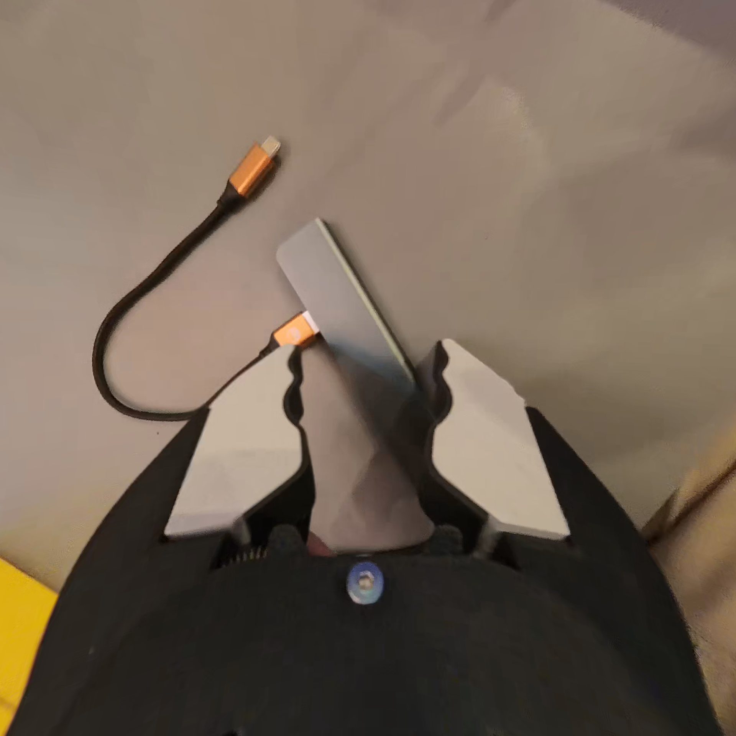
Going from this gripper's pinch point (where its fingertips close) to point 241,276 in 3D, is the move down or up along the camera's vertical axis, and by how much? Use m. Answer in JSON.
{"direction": "up", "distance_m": 0.035}

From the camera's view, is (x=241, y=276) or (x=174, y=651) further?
(x=241, y=276)

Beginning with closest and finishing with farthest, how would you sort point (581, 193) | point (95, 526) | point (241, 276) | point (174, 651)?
point (174, 651), point (581, 193), point (241, 276), point (95, 526)

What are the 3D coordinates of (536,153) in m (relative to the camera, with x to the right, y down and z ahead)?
(0.068, -0.087, 0.125)

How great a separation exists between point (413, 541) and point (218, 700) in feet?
0.46

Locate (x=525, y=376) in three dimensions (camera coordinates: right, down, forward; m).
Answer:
(0.072, 0.004, 0.140)

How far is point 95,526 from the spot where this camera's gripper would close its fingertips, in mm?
212

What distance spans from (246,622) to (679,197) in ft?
0.62

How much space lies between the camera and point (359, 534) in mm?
167

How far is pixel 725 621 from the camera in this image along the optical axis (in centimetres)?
15.7

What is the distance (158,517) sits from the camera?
0.06m

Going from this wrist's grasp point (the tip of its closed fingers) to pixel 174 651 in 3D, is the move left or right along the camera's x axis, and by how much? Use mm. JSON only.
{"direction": "left", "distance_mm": 27}

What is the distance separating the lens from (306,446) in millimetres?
78

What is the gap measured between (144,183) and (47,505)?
0.21m

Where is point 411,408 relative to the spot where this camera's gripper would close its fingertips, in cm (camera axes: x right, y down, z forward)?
(2.0, 2.9, 0.3)

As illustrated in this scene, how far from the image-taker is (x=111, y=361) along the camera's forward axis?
17.3cm

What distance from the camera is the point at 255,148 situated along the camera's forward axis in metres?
0.14

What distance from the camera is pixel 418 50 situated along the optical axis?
0.13m

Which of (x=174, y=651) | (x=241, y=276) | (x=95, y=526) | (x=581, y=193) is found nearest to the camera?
(x=174, y=651)

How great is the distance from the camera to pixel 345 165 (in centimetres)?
13.7

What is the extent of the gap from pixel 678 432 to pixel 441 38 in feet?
0.63

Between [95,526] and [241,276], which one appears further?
[95,526]

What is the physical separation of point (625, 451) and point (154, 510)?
0.18 metres

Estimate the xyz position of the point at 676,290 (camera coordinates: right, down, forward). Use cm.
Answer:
(12.5, -3.1, 12.5)

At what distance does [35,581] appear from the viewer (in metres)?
0.21

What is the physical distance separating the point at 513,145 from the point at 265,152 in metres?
0.10

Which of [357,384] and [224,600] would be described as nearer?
[224,600]
